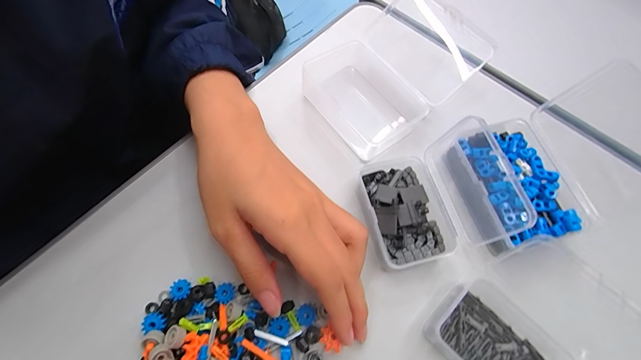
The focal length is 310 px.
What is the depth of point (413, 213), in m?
0.213
